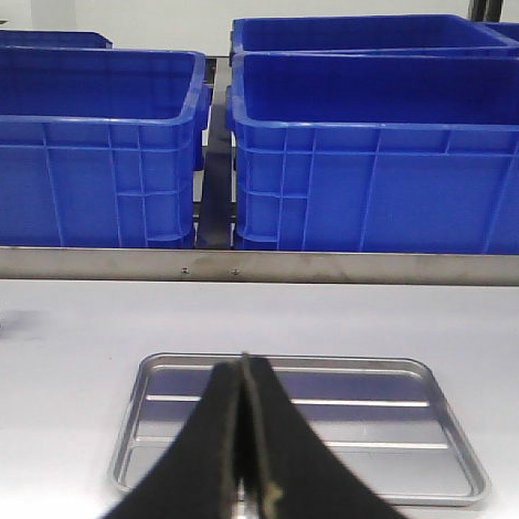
Which way, and how far, should the hand shift sideways to be centered on the silver-grey tray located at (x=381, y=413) in centimeters? A rough figure will do. Reply in plain English. Answer: The lateral move that lines the hand up with the silver-grey tray is 11 centimeters right.
After going 30 centimeters forward, am I still short of the silver-grey tray? Reply YES or NO. Answer: NO
To center the gripper's aim on the silver-grey tray, which vertical direction in the camera picture? Reply in plain English. Answer: For the jaws to point directly at the silver-grey tray, the camera frame direction is down.
